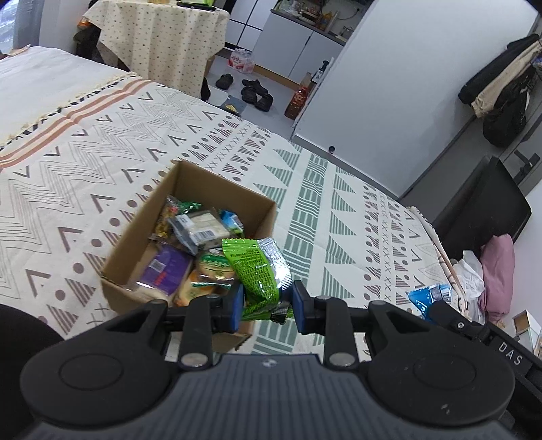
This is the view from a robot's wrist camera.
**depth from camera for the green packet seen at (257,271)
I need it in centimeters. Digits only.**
14.1

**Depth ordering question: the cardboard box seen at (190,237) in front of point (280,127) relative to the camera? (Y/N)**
Y

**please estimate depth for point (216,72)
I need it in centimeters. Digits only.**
193.8

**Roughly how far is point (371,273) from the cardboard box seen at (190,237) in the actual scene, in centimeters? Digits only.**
36.7

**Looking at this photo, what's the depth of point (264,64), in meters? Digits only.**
2.309

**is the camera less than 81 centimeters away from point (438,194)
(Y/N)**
N

